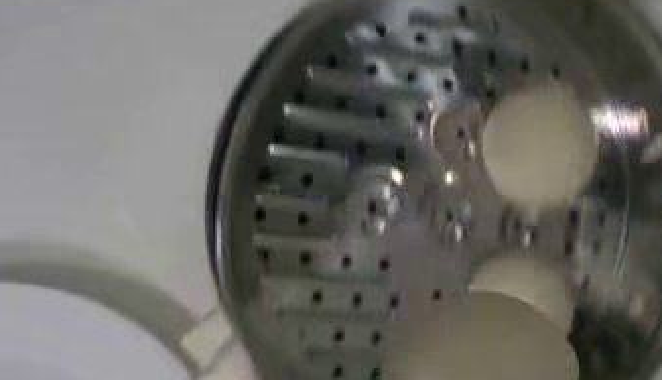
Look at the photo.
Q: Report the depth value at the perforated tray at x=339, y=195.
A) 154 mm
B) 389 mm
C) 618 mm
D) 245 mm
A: B)
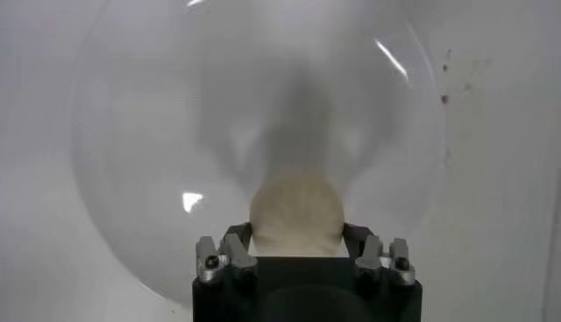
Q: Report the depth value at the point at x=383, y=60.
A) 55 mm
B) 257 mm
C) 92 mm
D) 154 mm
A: B)
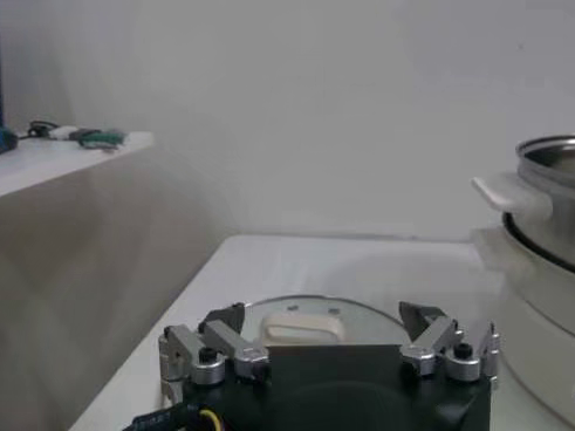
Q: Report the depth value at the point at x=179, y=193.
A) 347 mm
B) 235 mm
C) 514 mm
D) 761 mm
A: D)
